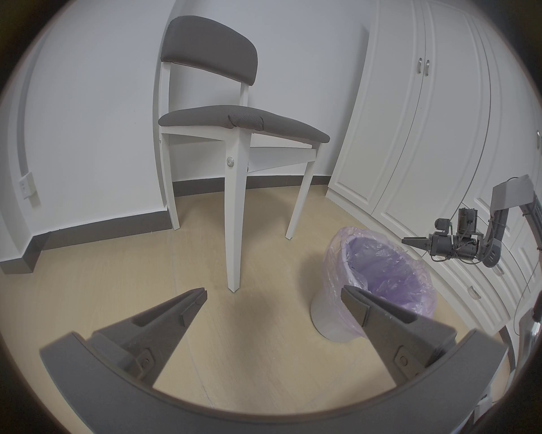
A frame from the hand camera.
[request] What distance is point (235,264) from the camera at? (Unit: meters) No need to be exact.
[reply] about 0.32 m
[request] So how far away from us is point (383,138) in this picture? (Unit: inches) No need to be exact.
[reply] about 26 in
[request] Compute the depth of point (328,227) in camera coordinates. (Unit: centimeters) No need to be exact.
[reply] about 78 cm
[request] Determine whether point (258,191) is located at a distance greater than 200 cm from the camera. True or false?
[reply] false
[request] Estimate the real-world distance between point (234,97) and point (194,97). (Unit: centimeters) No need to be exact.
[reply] about 20 cm
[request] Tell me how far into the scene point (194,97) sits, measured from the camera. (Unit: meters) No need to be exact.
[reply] about 0.51 m
